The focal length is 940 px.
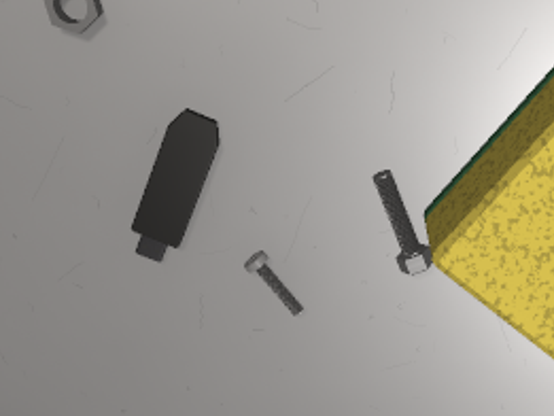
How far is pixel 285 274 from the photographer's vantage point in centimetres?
29.1

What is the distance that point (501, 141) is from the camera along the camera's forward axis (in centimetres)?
25.9

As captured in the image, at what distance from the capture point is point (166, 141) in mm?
275

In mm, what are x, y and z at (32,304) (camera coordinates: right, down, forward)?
(-75, 30, 301)

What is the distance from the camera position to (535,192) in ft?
0.780

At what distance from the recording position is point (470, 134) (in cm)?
27.3

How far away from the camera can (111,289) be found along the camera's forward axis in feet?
0.976

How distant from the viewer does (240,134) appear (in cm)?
27.8

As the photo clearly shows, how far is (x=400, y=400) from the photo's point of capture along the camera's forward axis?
303 mm
